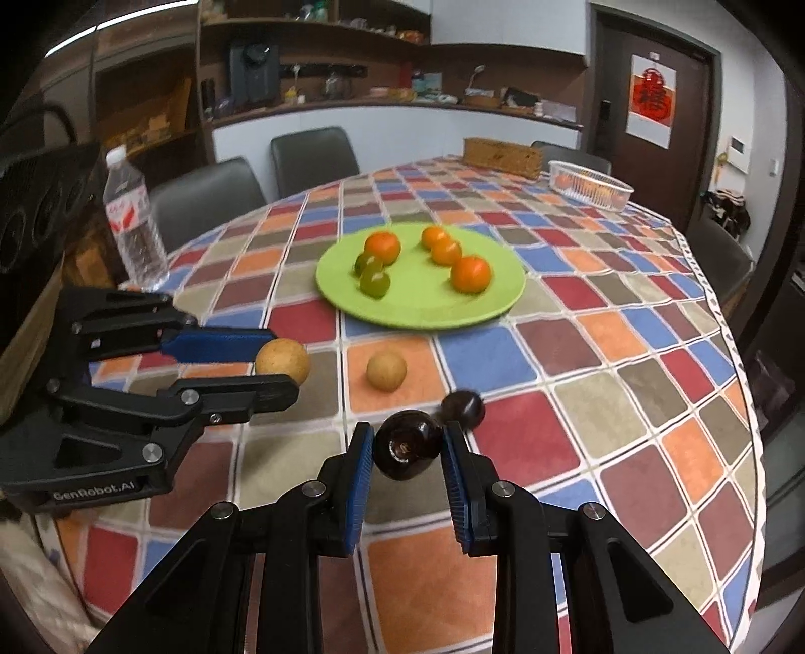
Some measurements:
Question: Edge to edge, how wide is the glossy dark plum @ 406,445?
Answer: Something like 2.4 centimetres.

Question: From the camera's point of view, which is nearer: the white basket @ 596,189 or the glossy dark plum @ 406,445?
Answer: The glossy dark plum, it seems.

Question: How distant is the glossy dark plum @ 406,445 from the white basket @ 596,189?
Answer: Looks like 82.3 centimetres.

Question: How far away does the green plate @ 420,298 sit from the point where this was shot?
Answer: About 29.2 centimetres from the camera.

